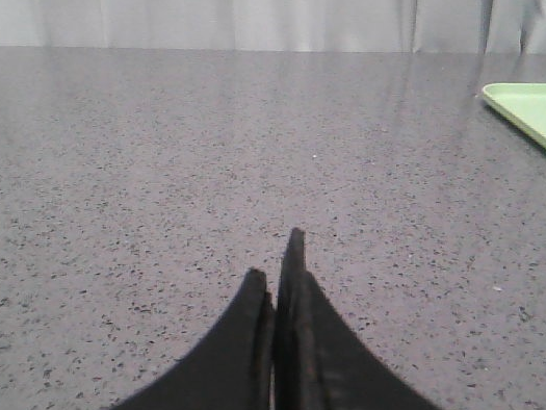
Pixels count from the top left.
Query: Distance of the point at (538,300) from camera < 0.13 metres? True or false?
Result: false
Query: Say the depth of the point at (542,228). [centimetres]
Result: The point at (542,228) sits about 29.8 centimetres away.
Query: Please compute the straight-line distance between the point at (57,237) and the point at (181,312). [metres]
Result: 0.098 metres or so.
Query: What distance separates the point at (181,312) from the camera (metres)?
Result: It's roughly 0.230 metres from the lens.
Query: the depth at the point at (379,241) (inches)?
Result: Approximately 11.2 inches.
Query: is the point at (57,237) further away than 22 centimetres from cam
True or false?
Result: true
